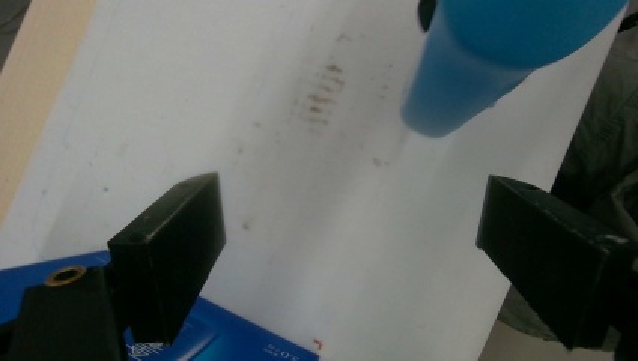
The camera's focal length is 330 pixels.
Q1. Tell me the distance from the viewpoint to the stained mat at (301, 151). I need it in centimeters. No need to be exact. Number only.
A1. 33

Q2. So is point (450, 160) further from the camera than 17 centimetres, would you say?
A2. yes

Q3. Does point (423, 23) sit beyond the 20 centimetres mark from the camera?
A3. no

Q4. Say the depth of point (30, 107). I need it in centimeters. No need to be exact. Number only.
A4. 35

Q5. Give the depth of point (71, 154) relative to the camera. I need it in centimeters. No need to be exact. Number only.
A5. 34

